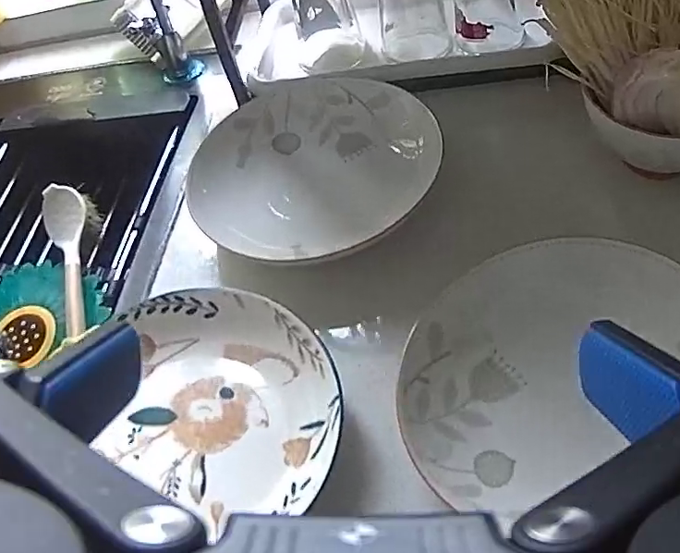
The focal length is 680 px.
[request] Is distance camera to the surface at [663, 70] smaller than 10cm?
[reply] no
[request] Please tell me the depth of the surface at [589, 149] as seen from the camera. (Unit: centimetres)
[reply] 47.3cm
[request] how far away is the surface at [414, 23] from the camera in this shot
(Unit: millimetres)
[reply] 572mm
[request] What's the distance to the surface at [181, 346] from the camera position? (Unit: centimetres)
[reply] 42.5cm
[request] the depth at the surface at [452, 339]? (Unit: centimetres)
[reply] 37.6cm
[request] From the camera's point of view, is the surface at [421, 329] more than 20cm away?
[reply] yes
